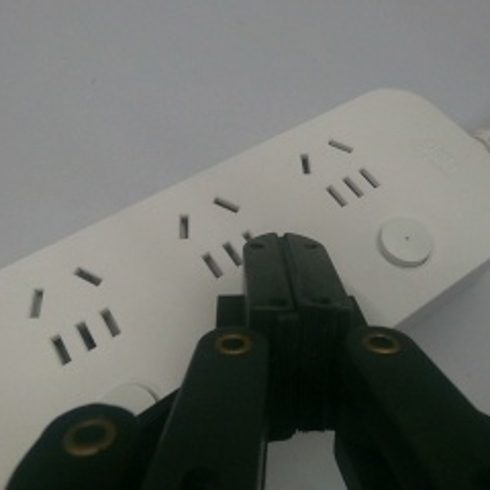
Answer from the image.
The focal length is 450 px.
distance the power strip at x=72, y=331 and the round button at x=405, y=241 8.8 cm
Not the length, the width: how wide is the round button at x=405, y=241? 1.5 cm
how far away is the round button at x=405, y=241 from the camera in this shot 11.9 cm
